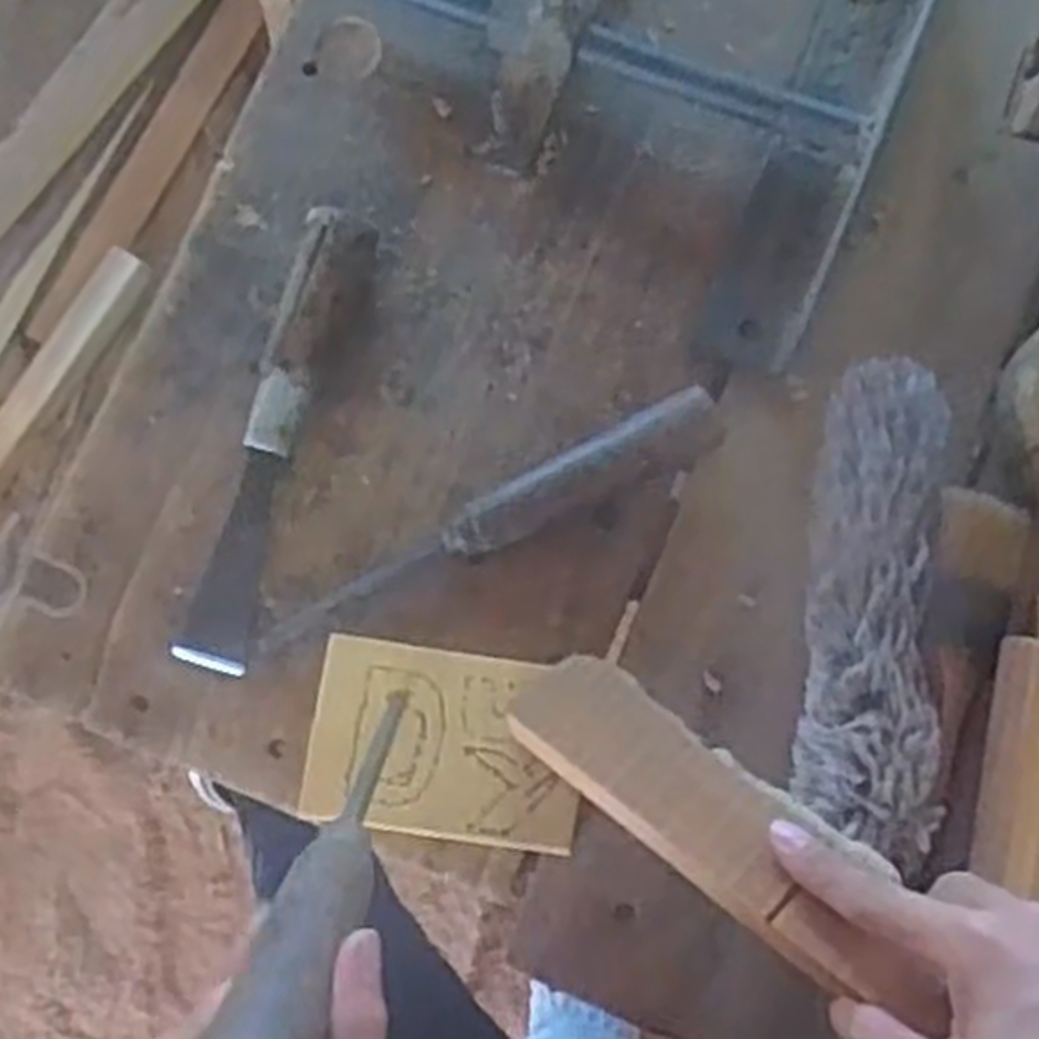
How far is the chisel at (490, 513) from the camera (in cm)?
64.0
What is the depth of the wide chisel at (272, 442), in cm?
64.1
